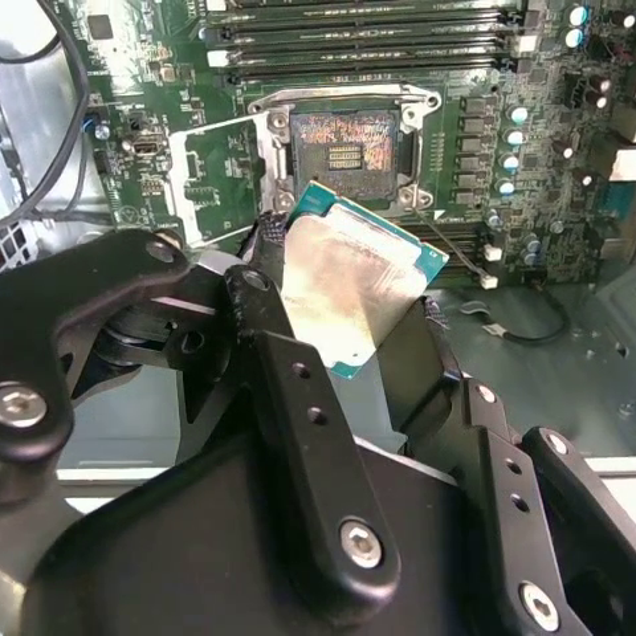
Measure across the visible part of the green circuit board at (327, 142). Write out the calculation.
Physical span ≈ 27.8 cm
Endpoints: (93, 142), (591, 142)
Apparent span = 591 - 93 = 498 px
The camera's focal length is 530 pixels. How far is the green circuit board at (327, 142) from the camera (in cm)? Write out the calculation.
Distance = focal length · physical span / apparent span = 530 · 27.8 / 498 = 29.6 cm
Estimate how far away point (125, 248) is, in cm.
9.7
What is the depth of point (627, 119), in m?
0.264
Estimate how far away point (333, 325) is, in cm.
14.7
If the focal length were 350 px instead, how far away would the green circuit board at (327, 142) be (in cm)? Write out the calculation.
Distance = focal length · physical span / apparent span = 350 · 27.8 / 498 = 19.5 cm
